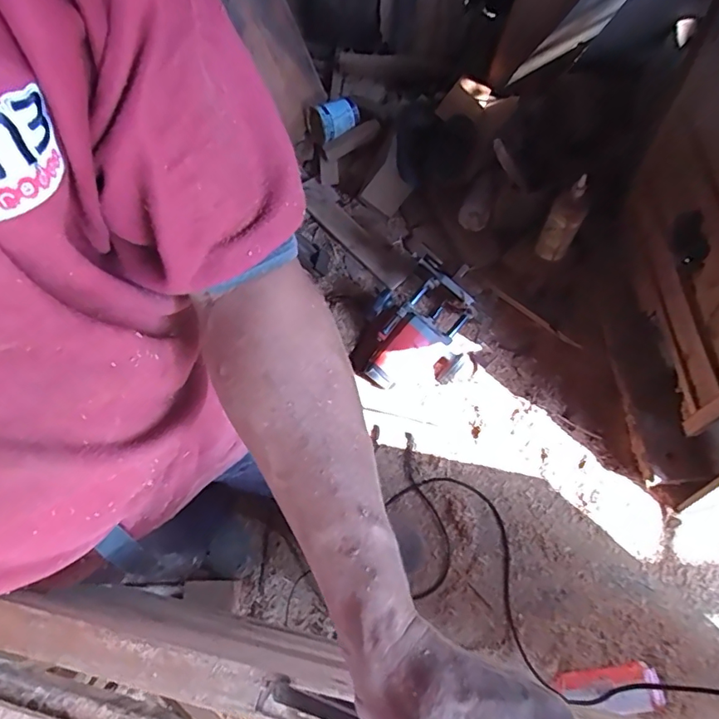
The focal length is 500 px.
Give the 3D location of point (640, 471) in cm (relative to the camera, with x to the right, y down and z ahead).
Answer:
(64.4, 25.6, 114.5)

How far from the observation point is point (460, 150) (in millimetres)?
1464

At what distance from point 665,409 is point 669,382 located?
6.2 cm

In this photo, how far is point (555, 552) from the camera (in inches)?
45.42

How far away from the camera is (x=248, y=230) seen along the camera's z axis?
0.275 meters

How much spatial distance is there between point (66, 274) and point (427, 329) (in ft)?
3.592

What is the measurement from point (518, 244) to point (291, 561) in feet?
3.346

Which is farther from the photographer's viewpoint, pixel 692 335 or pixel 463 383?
pixel 463 383

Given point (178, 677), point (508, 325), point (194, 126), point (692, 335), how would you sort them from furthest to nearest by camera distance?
point (508, 325), point (692, 335), point (178, 677), point (194, 126)

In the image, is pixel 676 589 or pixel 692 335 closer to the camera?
pixel 692 335

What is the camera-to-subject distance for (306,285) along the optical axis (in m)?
0.304

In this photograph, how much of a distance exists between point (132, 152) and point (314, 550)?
0.206 meters

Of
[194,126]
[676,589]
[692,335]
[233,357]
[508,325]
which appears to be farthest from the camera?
[508,325]

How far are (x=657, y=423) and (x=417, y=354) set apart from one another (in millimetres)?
571

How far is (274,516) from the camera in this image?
48.34 inches

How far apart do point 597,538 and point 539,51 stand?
137.8 centimetres

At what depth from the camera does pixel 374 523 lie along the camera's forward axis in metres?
0.255

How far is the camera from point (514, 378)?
1314 millimetres

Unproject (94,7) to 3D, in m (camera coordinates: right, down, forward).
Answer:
(-0.096, -0.127, 0.181)

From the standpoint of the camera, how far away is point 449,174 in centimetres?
148.4

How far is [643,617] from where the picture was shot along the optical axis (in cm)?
109.5

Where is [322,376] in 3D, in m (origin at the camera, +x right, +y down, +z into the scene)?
(-0.021, 0.010, 0.283)

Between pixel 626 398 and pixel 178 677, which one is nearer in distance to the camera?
pixel 178 677
